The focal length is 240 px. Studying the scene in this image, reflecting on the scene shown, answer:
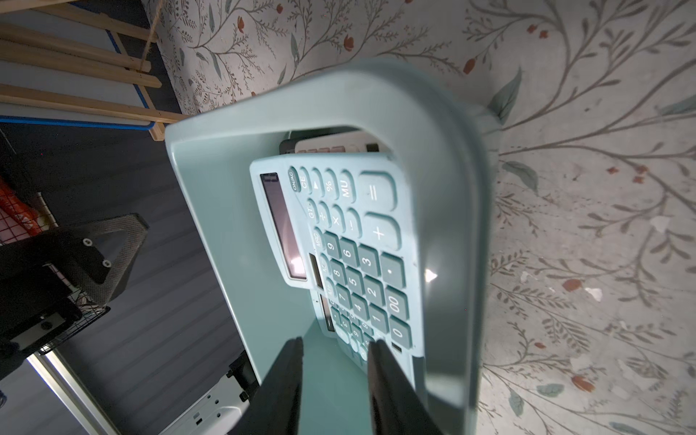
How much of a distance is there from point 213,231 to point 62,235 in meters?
0.104

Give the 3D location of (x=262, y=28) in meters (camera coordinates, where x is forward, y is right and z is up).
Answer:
(0.274, -0.083, 0.194)

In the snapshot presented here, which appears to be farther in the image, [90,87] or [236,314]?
[90,87]

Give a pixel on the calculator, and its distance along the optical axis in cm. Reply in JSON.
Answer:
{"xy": [354, 245], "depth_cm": 16.0}

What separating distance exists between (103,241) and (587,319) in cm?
35.0

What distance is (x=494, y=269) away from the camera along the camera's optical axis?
0.645 ft

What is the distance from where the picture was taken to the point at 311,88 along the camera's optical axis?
64mm

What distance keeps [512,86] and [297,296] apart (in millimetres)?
272

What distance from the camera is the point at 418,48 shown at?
176 mm

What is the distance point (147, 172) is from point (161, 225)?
0.381 ft

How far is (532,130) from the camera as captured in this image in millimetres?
149

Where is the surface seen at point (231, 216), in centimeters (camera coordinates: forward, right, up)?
(22.2, -9.6, -0.3)

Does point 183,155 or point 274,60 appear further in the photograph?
point 274,60

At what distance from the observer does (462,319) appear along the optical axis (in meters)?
0.061

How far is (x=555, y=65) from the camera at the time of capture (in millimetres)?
133

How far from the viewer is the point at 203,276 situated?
65.0 cm

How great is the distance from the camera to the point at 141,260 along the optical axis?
550 millimetres

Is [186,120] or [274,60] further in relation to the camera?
[274,60]
